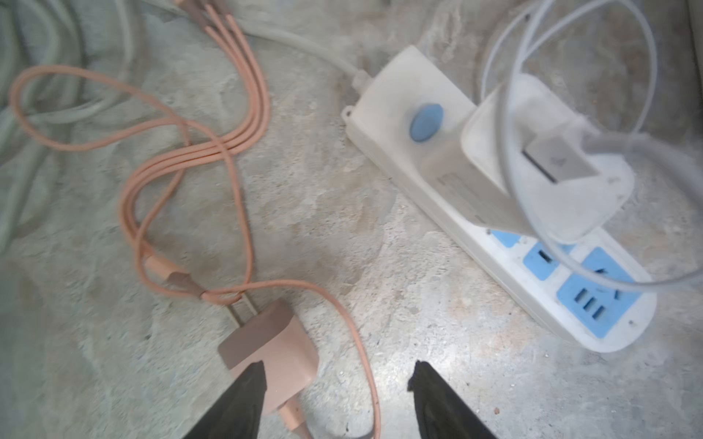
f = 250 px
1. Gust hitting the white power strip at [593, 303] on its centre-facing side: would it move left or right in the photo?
right
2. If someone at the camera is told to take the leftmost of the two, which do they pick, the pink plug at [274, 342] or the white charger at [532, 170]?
the pink plug
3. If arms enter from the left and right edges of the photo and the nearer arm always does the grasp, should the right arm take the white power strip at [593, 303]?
yes
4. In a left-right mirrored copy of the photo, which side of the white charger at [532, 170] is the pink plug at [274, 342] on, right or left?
right
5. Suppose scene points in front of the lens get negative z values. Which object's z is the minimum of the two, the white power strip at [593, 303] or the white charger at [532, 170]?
the white power strip
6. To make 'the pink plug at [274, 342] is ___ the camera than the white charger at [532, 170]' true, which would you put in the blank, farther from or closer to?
farther from
